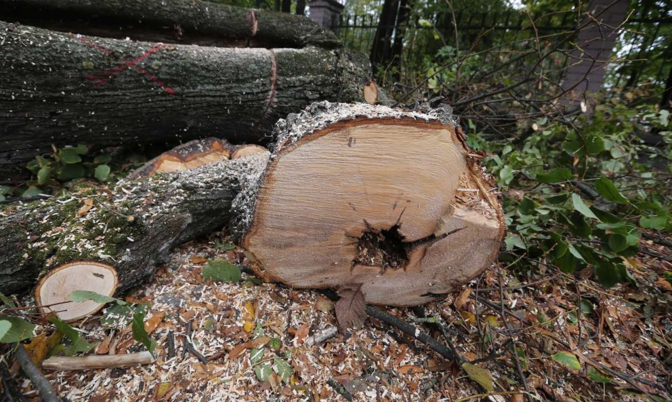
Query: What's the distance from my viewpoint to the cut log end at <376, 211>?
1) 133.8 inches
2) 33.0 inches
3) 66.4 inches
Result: 2) 33.0 inches
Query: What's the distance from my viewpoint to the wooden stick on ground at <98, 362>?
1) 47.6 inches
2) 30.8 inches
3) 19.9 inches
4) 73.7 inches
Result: 2) 30.8 inches
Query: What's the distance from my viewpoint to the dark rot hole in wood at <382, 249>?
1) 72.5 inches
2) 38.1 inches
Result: 2) 38.1 inches
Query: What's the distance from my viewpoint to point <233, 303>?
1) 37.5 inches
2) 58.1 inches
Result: 1) 37.5 inches
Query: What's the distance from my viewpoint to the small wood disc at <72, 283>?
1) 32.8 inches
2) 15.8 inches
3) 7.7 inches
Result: 1) 32.8 inches
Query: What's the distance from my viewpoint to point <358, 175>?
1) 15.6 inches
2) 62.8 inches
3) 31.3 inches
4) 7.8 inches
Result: 3) 31.3 inches
